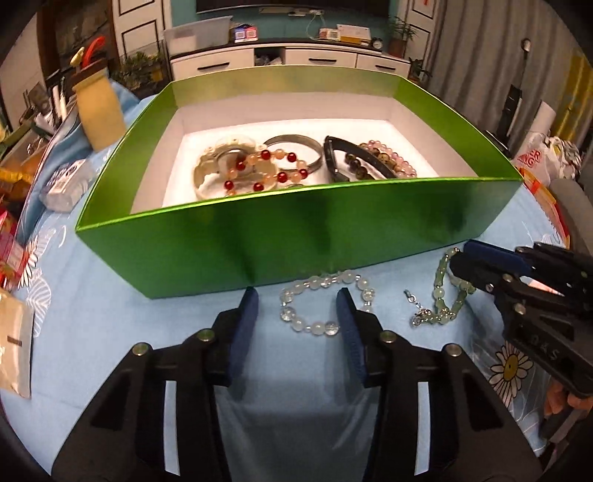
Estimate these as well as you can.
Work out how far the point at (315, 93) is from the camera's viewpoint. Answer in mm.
The estimated depth of the point at (315, 93) from the camera is 228 mm.
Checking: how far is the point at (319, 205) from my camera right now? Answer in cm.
The camera sees the point at (319, 205) at a depth of 8.3 cm.
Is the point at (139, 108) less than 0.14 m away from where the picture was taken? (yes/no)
no
